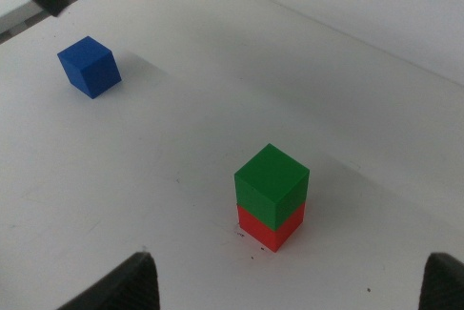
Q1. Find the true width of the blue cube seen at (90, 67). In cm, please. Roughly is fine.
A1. roughly 7 cm

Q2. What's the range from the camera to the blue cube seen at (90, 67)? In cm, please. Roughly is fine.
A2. roughly 56 cm

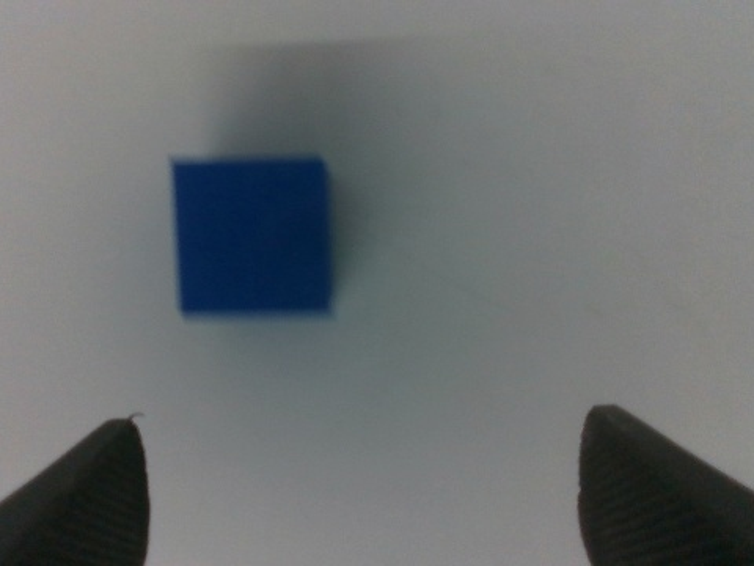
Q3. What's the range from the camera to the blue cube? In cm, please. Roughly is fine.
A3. roughly 23 cm

